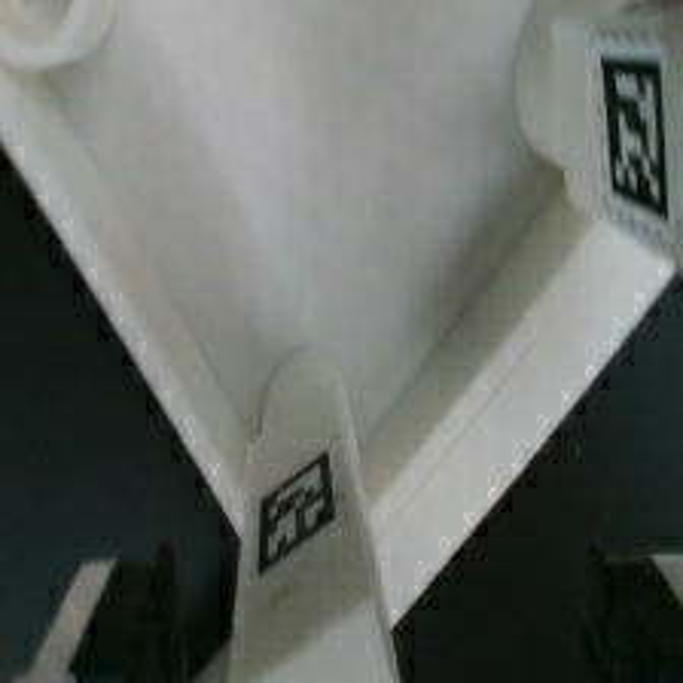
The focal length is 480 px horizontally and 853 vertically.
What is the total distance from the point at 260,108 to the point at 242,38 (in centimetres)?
1.3

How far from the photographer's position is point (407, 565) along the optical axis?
0.563 ft

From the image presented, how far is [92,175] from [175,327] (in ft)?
0.12

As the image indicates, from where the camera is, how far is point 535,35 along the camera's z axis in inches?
6.33

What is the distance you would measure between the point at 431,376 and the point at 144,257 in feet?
0.34

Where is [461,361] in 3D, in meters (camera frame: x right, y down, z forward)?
(0.041, 0.005, 0.170)

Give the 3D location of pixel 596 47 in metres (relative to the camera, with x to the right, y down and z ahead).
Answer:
(0.066, -0.043, 0.127)

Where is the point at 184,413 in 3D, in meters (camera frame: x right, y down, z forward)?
(-0.050, 0.013, 0.148)

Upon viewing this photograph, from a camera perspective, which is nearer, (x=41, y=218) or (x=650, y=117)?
(x=650, y=117)

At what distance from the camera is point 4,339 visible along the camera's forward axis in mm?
166

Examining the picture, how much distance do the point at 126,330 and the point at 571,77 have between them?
5.32 inches

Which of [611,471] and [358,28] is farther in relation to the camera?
[611,471]

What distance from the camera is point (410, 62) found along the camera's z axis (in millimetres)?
163

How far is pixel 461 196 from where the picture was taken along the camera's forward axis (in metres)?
0.17

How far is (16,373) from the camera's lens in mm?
169

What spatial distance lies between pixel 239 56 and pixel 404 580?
116mm

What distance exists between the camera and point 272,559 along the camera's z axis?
0.11 metres

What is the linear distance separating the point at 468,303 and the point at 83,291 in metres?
0.14

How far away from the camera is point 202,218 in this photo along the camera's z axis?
0.16 m

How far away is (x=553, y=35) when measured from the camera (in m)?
0.14

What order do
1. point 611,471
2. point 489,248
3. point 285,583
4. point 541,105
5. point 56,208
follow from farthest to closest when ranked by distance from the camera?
1. point 611,471
2. point 489,248
3. point 541,105
4. point 56,208
5. point 285,583

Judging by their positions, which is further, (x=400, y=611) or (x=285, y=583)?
(x=400, y=611)

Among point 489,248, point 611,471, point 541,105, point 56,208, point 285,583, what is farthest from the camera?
point 611,471
